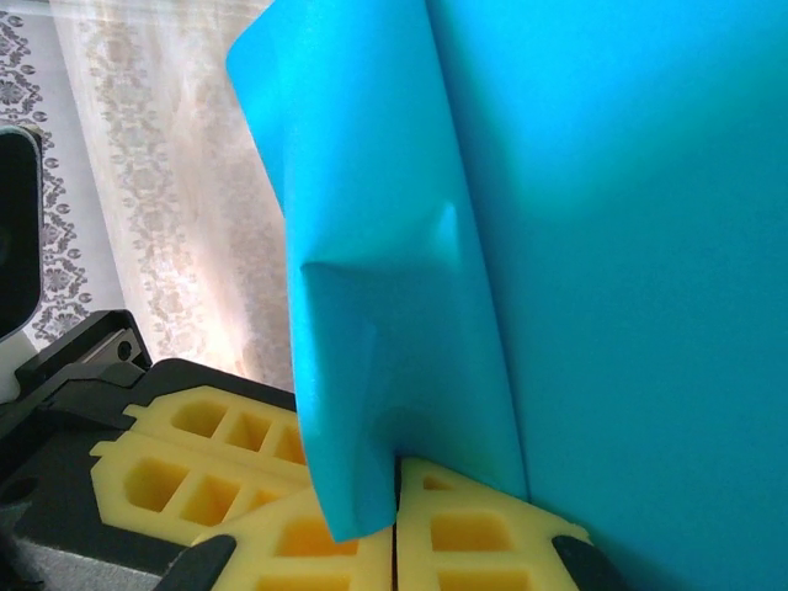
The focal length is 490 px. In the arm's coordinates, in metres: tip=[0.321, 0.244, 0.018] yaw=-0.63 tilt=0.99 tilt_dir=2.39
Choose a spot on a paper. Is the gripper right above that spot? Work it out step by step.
Paper: pixel (369, 369)
Where the gripper would land: (432, 467)
Gap right in the picture ≈ 0.010 m (as if seen from straight overhead; perspective puts the point's pixel left of the landing spot)
Gap up in the picture ≈ 0.032 m
Picture right, in the arm's axes = (cos(yaw), sin(yaw)) = (cos(-0.63), sin(-0.63)) = (0.808, -0.589)
Picture up, in the arm's axes = (-sin(yaw), cos(yaw)) = (0.589, 0.808)
Move = gap right × picture right + gap up × picture up = 0.010 × (0.808, -0.589) + 0.032 × (0.589, 0.808) = (0.027, 0.020) m
New position = tip + move = (0.321, 0.244) + (0.027, 0.020) = (0.348, 0.264) m
Distance to move = √(0.027² + 0.020²) = 0.034 m
Lined up (within 0.02 m)? 0.034 ≥ 0.02, so no
